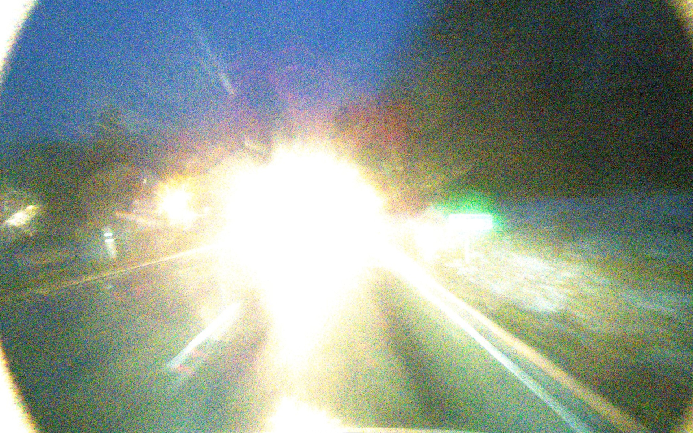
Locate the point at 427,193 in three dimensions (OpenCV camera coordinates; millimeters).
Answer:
(2015, -499, 15673)

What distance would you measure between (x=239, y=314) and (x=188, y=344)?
1.97 meters

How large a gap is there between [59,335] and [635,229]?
8657 mm

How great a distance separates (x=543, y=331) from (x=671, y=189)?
568cm

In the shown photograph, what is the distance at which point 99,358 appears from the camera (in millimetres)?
6066

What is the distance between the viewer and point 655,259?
8.04m

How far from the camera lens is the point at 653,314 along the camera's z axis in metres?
6.76

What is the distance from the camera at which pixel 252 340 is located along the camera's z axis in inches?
278

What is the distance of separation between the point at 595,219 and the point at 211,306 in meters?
7.35

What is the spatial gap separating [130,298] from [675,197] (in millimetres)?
9545

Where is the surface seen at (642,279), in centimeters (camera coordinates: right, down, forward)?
(386, 84, 775)

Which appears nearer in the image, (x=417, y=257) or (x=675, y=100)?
(x=675, y=100)

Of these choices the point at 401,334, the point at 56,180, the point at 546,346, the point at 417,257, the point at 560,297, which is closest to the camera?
the point at 546,346

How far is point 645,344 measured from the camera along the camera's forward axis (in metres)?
6.34

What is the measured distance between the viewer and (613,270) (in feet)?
28.2

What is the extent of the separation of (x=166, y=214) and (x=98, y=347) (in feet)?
214

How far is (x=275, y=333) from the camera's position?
24.0 feet

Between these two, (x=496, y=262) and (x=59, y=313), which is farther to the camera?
(x=496, y=262)

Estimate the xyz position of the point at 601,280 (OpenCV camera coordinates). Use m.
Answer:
(3.66, 0.94, 8.54)

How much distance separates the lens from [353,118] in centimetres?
6595

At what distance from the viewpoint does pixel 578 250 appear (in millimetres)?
10376

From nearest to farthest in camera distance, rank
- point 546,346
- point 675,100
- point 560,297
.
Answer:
point 546,346 < point 560,297 < point 675,100
